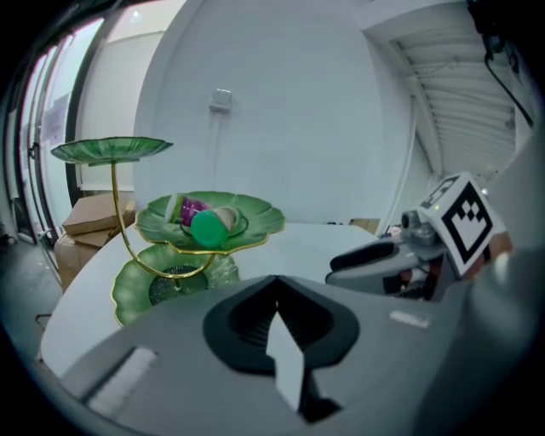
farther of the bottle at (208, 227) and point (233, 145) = point (233, 145)
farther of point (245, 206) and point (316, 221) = point (316, 221)
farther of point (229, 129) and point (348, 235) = point (348, 235)
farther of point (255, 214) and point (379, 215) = point (379, 215)
